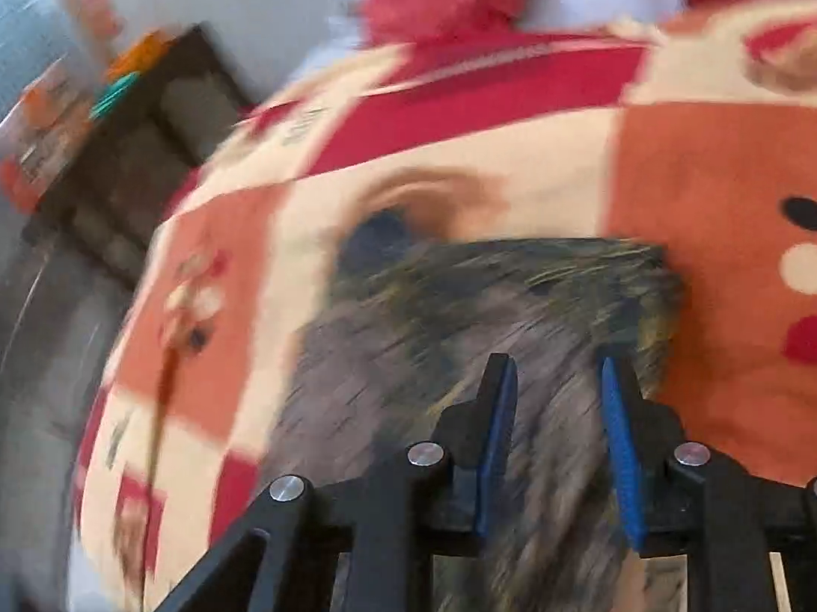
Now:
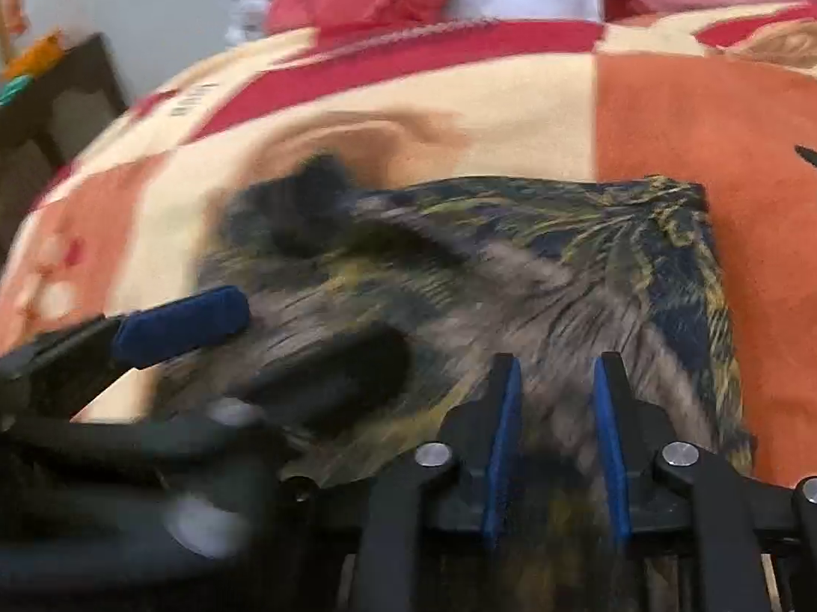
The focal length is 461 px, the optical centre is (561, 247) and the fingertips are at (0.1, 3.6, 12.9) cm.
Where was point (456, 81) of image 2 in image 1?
[505, 140]
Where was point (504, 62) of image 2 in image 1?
[545, 120]
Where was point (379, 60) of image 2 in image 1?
[452, 101]
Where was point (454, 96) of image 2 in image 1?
[502, 158]
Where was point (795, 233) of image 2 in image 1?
[752, 292]
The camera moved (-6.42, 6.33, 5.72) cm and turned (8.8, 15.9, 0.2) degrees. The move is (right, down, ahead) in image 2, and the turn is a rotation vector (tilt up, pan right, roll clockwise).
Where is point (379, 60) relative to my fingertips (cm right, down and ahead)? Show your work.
In image 1: (452, 101)
Lens distortion: too large to triangulate
Depth by eye ≈ 28.8 cm
Right of the camera ≈ -12.8 cm
Down from the camera ≈ -13.3 cm
From the fingertips = (right, down, depth) − fingertips = (-12.8, -13.3, 28.8) − (0.1, 3.6, 12.9) = (-12.9, -16.9, 15.9) cm
Between the fingers? no
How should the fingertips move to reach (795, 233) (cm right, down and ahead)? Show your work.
In image 1: (752, 292)
Lens distortion: significant, but it mostly cancels in the depth
Corrected for the turn = (752, 292) rotated by (-8.8, -15.9, -0.2) degrees = (617, 359)
Parallax in x = 617 − 795 = -178 px
Pixels from centre = 617 − 561 = 56 px
Depth = (focal length × move right − pixels from centre × move ahead) ÷ parallax = (461 × (-6.42) − 56 × 5.72) ÷ (-178) = (-2959.62 − 320.32) ÷ (-178) = -3279.94 ÷ (-178) = 18.4 cm
Right of the camera ≈ 10.3 cm
Down from the camera ≈ -0.6 cm
From the fingertips = (right, down, depth) − fingertips = (10.3, -0.6, 18.4) − (0.1, 3.6, 12.9) = (10.2, -4.2, 5.5) cm
Between the fingers? no
